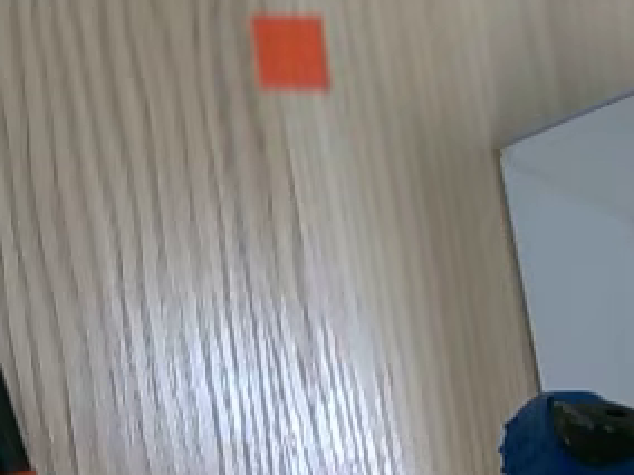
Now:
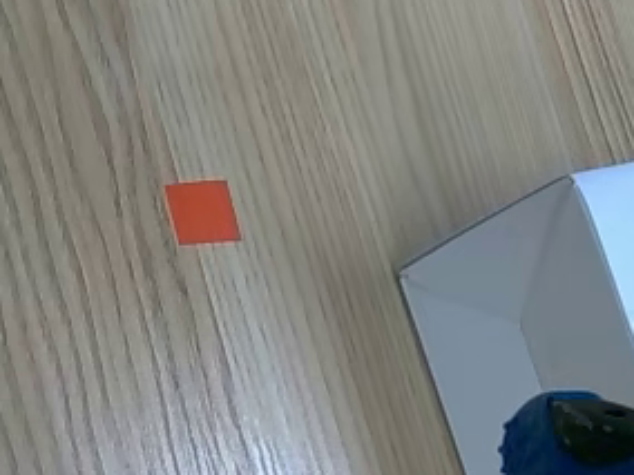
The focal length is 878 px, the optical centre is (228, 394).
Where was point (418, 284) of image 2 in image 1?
[524, 166]
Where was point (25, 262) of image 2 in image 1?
[85, 89]
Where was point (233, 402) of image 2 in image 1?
[301, 277]
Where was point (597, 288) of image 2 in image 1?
out of view
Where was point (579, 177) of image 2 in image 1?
out of view
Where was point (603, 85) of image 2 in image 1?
out of view
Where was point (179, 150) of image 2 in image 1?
out of view
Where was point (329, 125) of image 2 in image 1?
out of view
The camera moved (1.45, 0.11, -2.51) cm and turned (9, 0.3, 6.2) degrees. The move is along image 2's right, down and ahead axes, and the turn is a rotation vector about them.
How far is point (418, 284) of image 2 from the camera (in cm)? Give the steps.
Same point in image 1: (524, 166)
Lens distortion: small
With the camera's turn undone = (524, 166) rotated by (-9, -0.3, -6.2) degrees = (492, 280)
Parallax in x = 492 − 418 = 74 px
Pixels from centre = 492 − 228 = 264 px
Depth = (focal length × move right − pixels from centre × move ahead) / parallax = (878 × 1.45 − 264 × (-2.51)) / 74 = (1273.1 − (-662.64)) / 74 = 1935.74 / 74 = 26.2 cm
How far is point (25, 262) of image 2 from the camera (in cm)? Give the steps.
Same point in image 1: (85, 89)
Lens distortion: small
With the camera's turn undone = (85, 89) rotated by (-9, -0.3, -6.2) degrees = (62, 253)
Parallax in x = 62 − 25 = 37 px
Pixels from centre = 62 − 228 = -166 px
Depth = (focal length × move right − pixels from centre × move ahead) / parallax = (878 × 1.45 − (-166) × (-2.51)) / 37 = (1273.1 − 416.66) / 37 = 856.44 / 37 = 23.1 cm
